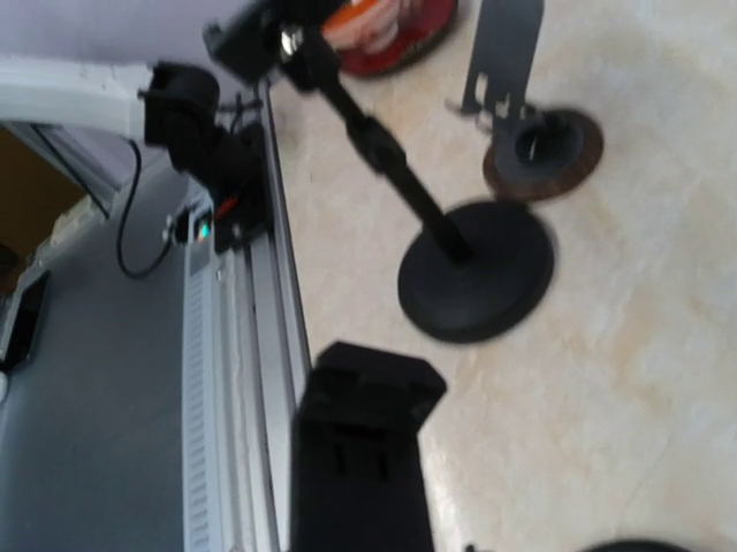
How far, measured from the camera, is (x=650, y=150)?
0.375 metres

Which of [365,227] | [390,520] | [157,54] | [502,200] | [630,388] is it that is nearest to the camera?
[390,520]

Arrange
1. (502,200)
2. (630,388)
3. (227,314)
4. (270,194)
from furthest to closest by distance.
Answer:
1. (270,194)
2. (227,314)
3. (502,200)
4. (630,388)

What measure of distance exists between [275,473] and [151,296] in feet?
1.003

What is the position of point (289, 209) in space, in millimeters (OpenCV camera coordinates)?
(-72, -65, 570)

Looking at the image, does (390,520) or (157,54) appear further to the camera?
(157,54)

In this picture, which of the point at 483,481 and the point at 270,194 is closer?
the point at 483,481

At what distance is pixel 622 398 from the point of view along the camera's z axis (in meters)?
0.303

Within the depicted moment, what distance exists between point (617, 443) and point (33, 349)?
732 mm

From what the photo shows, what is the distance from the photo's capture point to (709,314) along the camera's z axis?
29.7 centimetres

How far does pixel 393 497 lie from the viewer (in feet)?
0.373

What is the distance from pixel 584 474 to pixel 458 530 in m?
0.077

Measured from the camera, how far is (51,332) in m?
0.730

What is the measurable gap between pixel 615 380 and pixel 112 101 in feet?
1.587

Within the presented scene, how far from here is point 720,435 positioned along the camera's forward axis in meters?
0.263

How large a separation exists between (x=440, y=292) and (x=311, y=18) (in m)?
0.196

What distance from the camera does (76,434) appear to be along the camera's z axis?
1.858 ft

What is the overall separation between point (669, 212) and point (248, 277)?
1.204 ft

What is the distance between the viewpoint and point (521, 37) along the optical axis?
0.342m

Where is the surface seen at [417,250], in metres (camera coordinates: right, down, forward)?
(0.039, -0.019, 0.422)

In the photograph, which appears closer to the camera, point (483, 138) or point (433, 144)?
point (483, 138)

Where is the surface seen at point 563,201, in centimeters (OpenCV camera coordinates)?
(14.0, -5.2, 39.5)

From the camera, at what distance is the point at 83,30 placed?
67.9 cm
